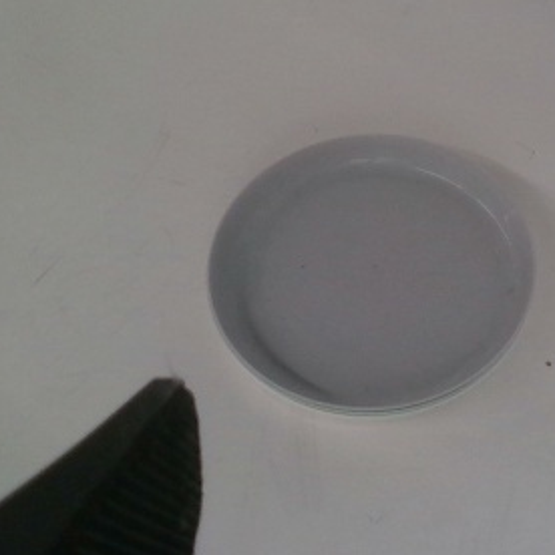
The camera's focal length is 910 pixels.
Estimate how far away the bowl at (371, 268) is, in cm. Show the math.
True span ≈ 18.4 cm
Edges: (210, 274), (533, 274)
Apparent span = 533 - 210 = 323 px
Distance from the camera = focal length * true span / apparent span = 910 * 18.4 / 323 = 51.8 cm
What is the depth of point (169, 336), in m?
0.51
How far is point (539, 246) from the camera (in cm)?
54.1
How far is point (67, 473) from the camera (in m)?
0.09
